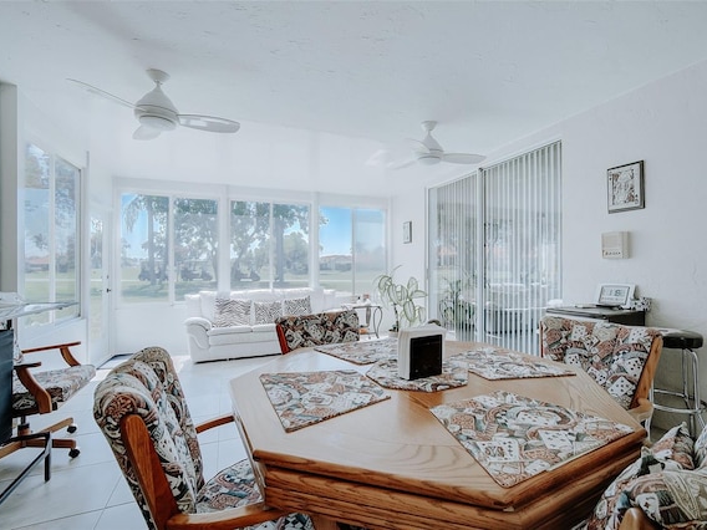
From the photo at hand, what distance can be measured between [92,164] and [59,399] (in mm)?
3180

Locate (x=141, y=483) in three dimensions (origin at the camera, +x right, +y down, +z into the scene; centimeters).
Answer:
(-49, 51, 86)

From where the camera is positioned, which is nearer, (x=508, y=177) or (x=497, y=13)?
(x=497, y=13)

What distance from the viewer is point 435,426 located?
40.2 inches

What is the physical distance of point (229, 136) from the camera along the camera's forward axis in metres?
3.66

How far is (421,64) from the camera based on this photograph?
2195 millimetres

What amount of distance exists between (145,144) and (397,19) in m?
3.29

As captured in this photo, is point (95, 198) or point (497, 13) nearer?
point (497, 13)

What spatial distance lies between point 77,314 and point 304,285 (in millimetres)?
3168

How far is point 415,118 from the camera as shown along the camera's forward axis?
3.04 m

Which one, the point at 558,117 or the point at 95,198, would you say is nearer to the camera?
the point at 558,117

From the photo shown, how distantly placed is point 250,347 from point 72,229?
2415 millimetres

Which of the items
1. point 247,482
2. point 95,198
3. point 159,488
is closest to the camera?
point 159,488

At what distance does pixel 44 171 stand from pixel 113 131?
689 millimetres

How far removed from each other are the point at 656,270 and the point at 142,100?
3.54 metres

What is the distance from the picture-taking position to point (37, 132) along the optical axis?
3.07 m

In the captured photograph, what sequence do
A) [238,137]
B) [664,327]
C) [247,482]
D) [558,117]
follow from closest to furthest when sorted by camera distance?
1. [247,482]
2. [664,327]
3. [558,117]
4. [238,137]

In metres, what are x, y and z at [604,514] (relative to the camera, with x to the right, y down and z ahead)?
(0.44, 0.43, 0.60)

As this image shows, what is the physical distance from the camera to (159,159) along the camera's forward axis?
4496mm

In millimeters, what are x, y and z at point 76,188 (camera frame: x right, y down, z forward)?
(-3035, -842, 4080)

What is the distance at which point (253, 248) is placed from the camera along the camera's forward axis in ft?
19.7

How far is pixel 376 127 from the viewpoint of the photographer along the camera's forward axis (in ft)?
10.6

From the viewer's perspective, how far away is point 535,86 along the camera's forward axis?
8.05ft
